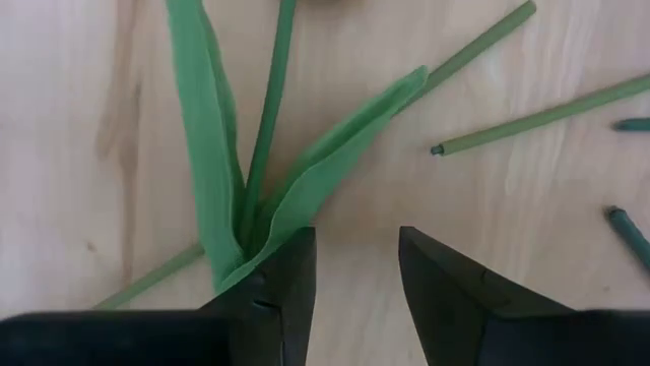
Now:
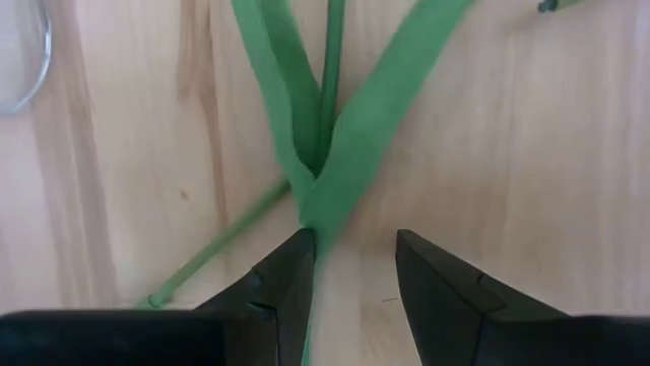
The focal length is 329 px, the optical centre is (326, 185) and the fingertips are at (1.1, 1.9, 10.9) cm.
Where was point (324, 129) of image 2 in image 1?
[249, 210]
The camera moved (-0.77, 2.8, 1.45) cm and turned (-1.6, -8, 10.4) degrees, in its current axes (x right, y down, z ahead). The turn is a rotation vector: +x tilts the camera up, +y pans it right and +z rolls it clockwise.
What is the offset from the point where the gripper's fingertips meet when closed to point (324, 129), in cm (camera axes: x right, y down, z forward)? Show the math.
In image 1: (249, 210)
Lens distortion: small
With the camera's turn undone = (249, 210) rotated by (1.6, 8, -10.4) degrees = (301, 209)
Shift in y = 209 - 129 = 80 px
Pixels from centre = 209 - 185 = 24 px
Depth = (focal length * move down - pixels from centre * move ahead) / shift = (329 * 2.8 - 24 * 1.45) / 80 = (921.2 - 34.8) / 80 = 886.4 / 80 = 11.1 cm
Right of the camera = (x - centre x) * depth / focal length = (324 - 326) * 11.1 / 329 = -0.1 cm
Down from the camera = (y - centre y) * depth / focal length = (129 - 185) * 11.1 / 329 = -1.9 cm
Offset = (right, down, depth) - fingertips = (-0.1, -1.9, 11.1) - (1.1, 1.9, 10.9) = (-1.2, -3.8, 0.2) cm
Between the fingers? no
